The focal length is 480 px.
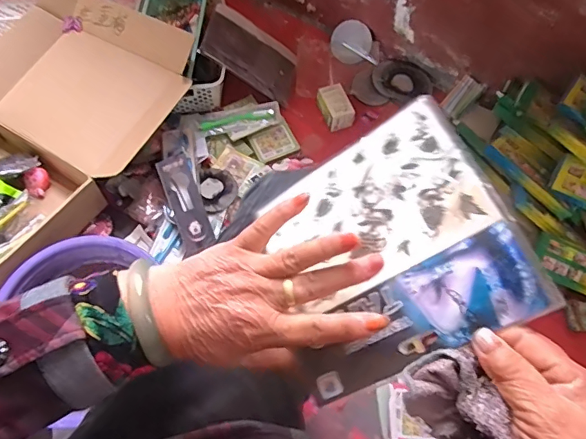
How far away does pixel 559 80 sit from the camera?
3.026 feet

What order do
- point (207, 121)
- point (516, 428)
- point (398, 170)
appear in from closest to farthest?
point (516, 428) < point (398, 170) < point (207, 121)

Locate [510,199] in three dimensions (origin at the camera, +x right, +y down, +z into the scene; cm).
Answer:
(37.9, -3.5, 85.0)

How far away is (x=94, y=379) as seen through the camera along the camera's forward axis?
11.96 inches

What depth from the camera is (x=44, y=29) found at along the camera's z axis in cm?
96.6

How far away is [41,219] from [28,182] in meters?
0.090

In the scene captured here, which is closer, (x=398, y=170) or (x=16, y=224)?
(x=398, y=170)

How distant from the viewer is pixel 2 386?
0.285 meters

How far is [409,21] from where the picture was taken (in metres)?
1.011

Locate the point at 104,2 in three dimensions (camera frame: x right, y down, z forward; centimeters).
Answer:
(-39.4, -45.5, 98.3)

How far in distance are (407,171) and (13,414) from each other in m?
0.304

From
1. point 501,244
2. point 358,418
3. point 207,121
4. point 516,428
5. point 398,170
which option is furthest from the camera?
point 207,121

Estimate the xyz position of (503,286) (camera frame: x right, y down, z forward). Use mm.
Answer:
(124, 40, 288)

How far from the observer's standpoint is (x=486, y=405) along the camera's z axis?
27.2 centimetres

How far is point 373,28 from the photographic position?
106.3cm

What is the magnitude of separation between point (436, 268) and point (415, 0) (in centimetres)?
82.1

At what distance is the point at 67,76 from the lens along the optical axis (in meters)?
0.993

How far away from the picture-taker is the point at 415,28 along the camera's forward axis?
3.333 ft

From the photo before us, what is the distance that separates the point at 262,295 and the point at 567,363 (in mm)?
180

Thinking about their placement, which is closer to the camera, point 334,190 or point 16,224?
point 334,190

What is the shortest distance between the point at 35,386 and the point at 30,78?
2.897 ft

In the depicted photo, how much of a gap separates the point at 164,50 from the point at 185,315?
826 millimetres
